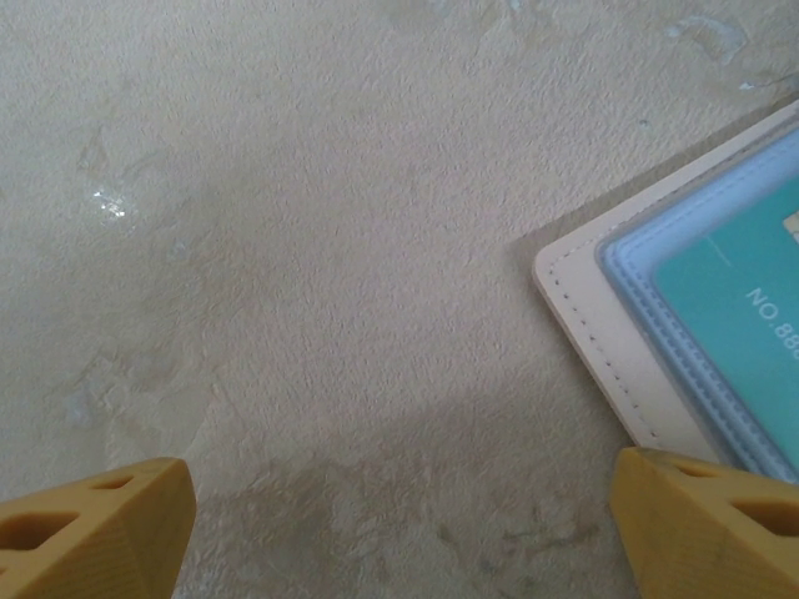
Where does the teal credit card at (730, 286) sit laterally compared with the fingertips? (in cm) A rough figure will do. -> right: 6 cm
From where this photo was taken, how far away is the teal credit card at (730, 286)? (in cm) A rough figure will do. -> 8 cm
